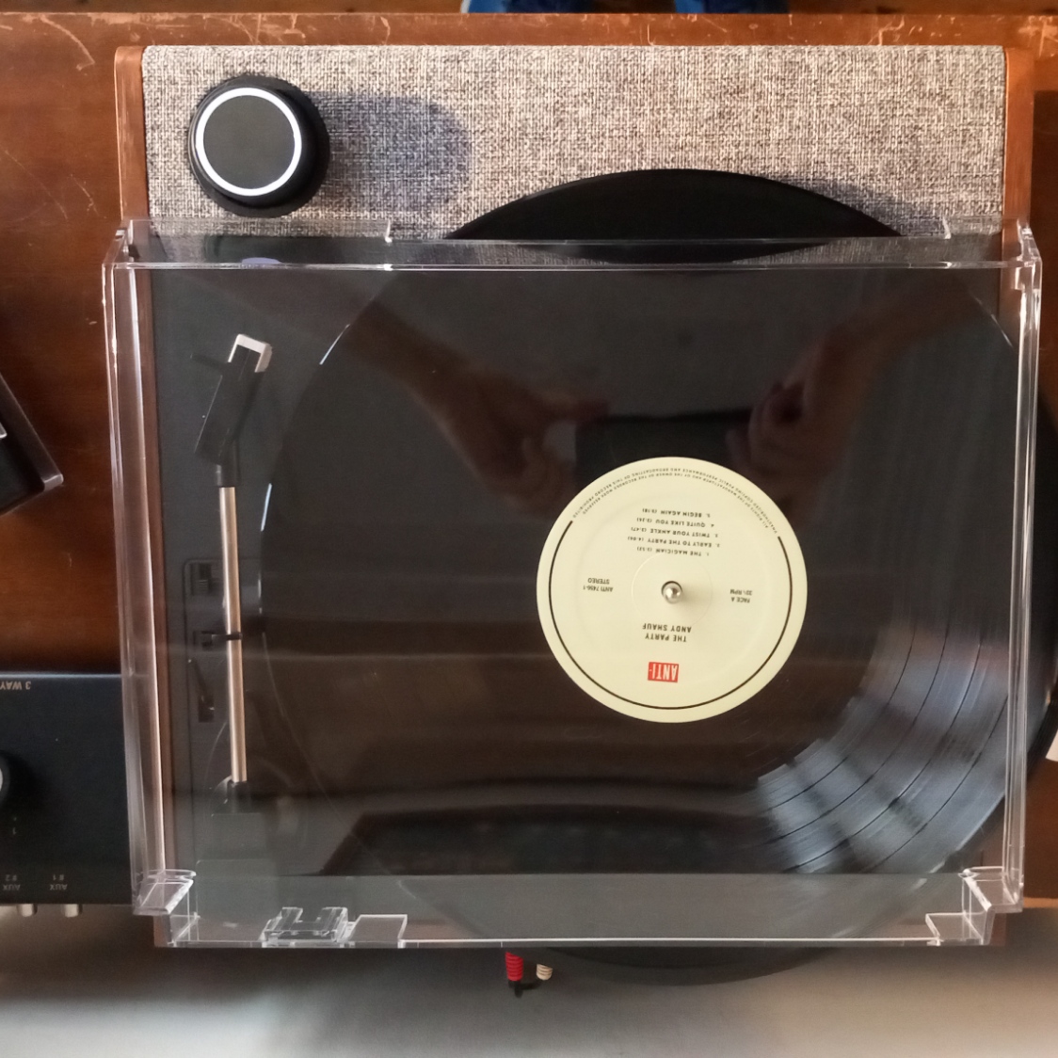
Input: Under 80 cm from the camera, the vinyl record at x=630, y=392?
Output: yep
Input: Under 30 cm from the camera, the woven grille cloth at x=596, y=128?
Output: nope
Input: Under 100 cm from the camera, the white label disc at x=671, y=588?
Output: yep
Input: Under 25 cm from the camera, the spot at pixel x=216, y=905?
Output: nope
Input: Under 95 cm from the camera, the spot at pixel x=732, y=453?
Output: yep
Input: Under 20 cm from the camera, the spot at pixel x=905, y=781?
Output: nope
